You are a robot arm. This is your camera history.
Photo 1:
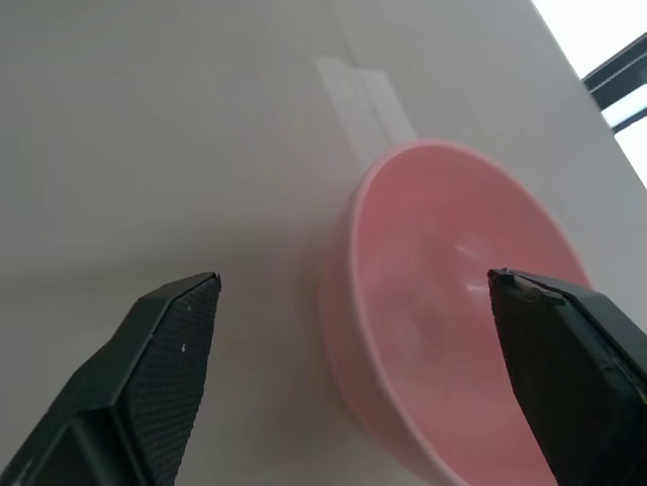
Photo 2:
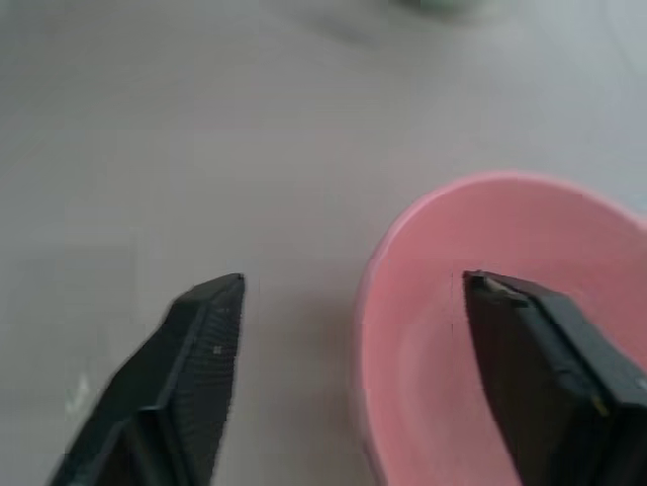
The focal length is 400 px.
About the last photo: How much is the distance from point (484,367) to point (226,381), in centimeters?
6cm.
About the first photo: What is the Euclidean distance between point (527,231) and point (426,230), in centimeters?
6cm.
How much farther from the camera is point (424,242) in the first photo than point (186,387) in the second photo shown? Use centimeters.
13cm.
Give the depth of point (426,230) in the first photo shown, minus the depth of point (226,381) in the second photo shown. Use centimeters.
12cm.
